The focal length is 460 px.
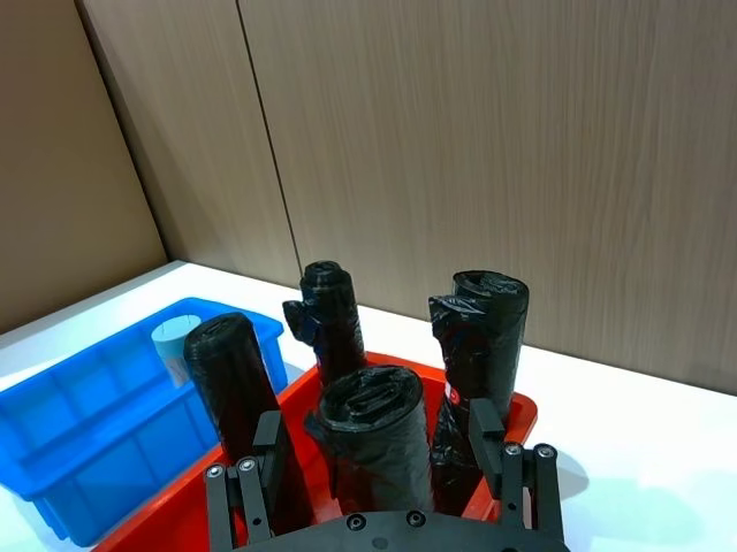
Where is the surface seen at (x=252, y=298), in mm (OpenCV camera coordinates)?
(-175, 34, 696)

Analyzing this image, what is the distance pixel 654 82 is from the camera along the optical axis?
319 millimetres

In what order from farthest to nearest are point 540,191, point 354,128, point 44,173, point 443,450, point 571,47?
point 44,173
point 354,128
point 540,191
point 571,47
point 443,450

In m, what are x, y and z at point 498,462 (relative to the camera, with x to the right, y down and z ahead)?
(0.039, 0.056, 0.135)

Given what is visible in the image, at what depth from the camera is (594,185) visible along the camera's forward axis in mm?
373

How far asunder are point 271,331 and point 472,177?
0.811 ft

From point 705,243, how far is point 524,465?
307 mm

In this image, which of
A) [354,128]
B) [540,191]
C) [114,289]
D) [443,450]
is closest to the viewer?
[443,450]

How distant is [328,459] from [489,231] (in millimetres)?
319

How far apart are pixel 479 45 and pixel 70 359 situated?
0.491 m

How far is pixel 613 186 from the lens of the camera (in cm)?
36.5

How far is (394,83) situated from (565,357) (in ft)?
1.069

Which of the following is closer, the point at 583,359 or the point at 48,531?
the point at 48,531

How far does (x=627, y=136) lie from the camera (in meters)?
0.343

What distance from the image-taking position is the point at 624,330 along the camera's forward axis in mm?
411

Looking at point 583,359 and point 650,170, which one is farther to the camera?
point 583,359

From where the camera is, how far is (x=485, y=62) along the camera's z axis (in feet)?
1.272

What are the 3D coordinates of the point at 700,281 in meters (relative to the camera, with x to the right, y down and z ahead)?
(0.264, 0.004, 0.354)

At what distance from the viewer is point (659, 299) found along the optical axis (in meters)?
0.380

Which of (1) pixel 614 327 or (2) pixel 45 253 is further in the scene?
(2) pixel 45 253

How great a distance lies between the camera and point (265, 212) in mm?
669

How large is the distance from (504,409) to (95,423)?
0.415 m

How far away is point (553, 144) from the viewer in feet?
1.246
